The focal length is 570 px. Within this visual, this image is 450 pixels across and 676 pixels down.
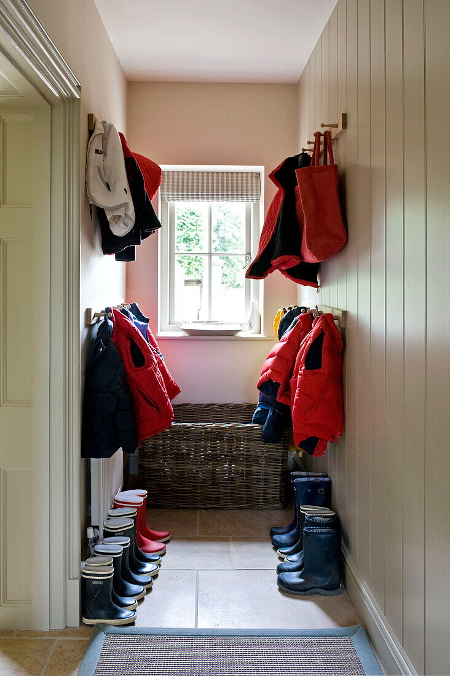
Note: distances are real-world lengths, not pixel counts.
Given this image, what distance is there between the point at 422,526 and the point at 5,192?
177 cm

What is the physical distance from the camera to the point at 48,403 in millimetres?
2107

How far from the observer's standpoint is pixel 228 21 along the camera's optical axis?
2.81m

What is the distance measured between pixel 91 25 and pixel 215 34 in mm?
692

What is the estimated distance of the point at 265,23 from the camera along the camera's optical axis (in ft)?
9.25

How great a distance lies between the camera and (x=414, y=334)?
5.26 feet

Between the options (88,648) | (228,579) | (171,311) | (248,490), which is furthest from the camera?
(171,311)

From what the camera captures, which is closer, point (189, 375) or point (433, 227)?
point (433, 227)

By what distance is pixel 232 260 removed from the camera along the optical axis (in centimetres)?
391

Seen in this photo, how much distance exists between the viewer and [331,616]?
2188 millimetres

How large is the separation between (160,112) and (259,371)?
1765 millimetres

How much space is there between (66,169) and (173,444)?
1.67 metres

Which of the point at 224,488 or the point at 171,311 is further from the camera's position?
the point at 171,311

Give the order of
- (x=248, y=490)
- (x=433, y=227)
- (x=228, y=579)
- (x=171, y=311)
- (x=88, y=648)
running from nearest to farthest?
(x=433, y=227) → (x=88, y=648) → (x=228, y=579) → (x=248, y=490) → (x=171, y=311)

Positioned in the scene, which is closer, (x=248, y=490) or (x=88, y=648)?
(x=88, y=648)

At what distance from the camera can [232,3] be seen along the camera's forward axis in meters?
2.64

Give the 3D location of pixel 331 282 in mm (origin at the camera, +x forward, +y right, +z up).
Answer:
(2703, 499, 259)

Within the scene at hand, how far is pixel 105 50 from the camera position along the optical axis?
287 cm

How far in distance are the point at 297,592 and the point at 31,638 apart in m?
1.04

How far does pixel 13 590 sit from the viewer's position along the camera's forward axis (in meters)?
2.12

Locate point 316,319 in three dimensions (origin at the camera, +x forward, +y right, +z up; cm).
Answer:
(260, 42, 8)

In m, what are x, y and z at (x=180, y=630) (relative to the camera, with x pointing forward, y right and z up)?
(2.09, -0.16, -1.06)

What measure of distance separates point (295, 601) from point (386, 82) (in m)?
1.95
